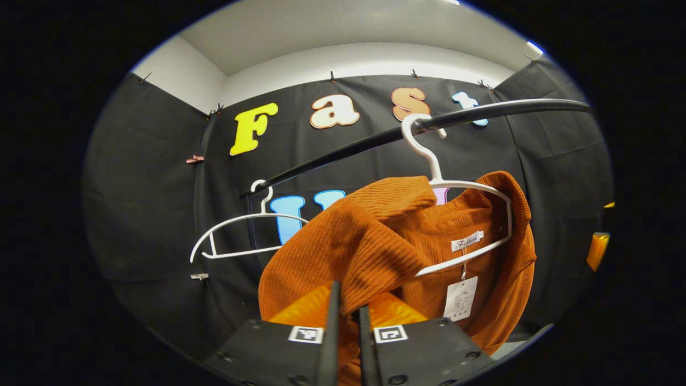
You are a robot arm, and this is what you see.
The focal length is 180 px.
Depth to pixel <247, 270>, please.
[1] 2328 mm
[2] 713 mm
[3] 1288 mm
=> 2
What's the spatial distance between pixel <236, 208> and pixel <455, 167>?
[1] 1079 mm
[2] 1756 mm
=> 1
What's the distance from my viewpoint to pixel <319, 99>?
[1] 880 mm
[2] 1646 mm
=> 1
